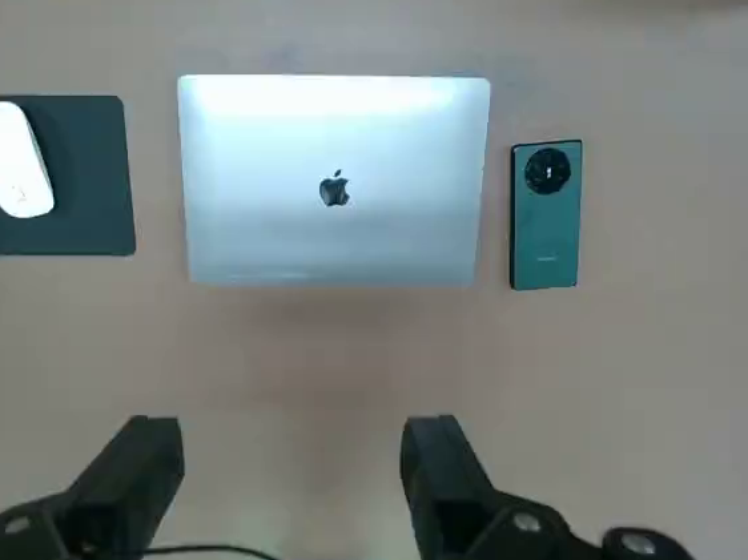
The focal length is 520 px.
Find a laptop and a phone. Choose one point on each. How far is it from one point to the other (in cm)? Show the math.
Laptop: pixel (337, 228), depth ≈ 54.0 cm
Phone: pixel (549, 242), depth ≈ 55.1 cm
Gap in the image plane ≈ 22.8 cm
Depth gap = 55.1 - 54.0 = 1.1 cm
Straight-line distance = √(gap in the image plane² + depth gap²) = √(22.8² + 1.1²) = 22.8 cm
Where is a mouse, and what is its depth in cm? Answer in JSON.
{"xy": [15, 162], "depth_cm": 50.1}
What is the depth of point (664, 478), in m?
0.646
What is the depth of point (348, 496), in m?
0.641
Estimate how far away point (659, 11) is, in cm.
50.0
